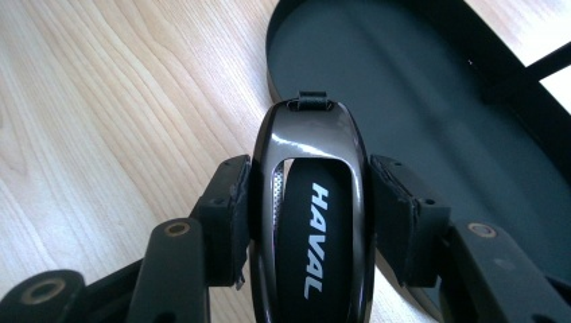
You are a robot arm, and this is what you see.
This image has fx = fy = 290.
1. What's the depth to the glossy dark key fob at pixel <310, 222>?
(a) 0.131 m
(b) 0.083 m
b
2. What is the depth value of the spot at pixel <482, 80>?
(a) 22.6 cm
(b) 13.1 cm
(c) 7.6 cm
a
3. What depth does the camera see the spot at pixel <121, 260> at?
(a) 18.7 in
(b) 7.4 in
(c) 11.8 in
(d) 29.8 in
b
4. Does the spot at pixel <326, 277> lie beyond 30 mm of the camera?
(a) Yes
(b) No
a
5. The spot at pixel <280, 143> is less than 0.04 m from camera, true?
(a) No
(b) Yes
a
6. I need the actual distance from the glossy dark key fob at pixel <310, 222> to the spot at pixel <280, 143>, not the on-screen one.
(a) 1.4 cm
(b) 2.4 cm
b
